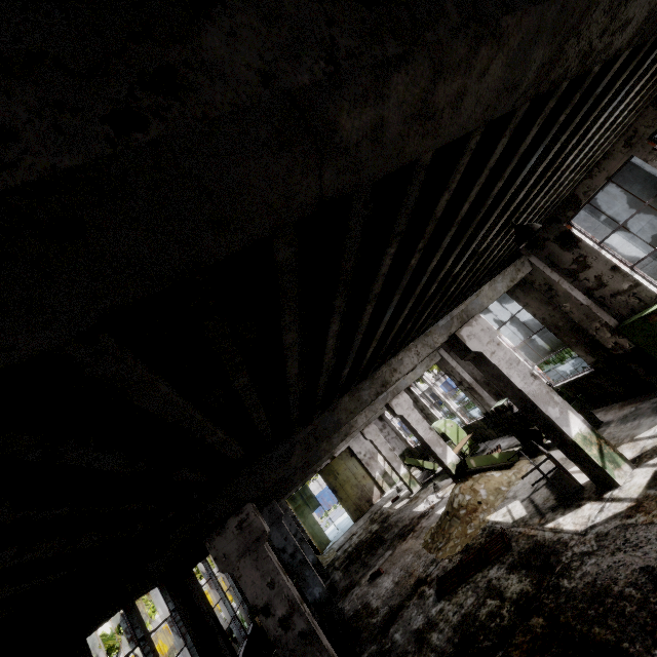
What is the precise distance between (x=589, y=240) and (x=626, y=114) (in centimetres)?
298

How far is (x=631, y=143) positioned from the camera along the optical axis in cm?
583

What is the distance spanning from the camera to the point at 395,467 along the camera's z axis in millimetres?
17062

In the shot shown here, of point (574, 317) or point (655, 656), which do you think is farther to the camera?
point (574, 317)

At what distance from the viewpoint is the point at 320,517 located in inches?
1528

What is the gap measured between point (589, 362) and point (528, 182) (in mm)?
7057

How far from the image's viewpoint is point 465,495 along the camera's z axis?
9.69 metres

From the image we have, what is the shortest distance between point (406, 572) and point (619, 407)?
7.35 metres

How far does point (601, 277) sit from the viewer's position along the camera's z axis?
741 centimetres

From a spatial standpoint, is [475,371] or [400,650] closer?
[400,650]

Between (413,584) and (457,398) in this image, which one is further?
(457,398)

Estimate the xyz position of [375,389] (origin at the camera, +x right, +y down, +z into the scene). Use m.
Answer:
(0.92, 1.20, 6.48)

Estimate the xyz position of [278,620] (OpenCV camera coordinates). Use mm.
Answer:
(-715, 4192, 4715)

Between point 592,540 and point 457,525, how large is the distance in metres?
4.39

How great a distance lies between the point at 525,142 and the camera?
292 cm

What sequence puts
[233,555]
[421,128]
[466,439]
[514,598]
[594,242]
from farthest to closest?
[466,439], [594,242], [514,598], [233,555], [421,128]

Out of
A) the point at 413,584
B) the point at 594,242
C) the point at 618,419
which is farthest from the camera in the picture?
the point at 413,584

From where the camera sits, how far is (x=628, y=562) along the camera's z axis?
179 inches

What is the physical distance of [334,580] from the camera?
14.0 m

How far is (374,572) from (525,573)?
650 centimetres

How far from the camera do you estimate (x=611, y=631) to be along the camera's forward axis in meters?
3.94

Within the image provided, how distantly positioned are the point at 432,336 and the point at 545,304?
13.4 ft

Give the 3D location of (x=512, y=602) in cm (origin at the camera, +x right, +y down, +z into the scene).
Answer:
(309, 458, 550)
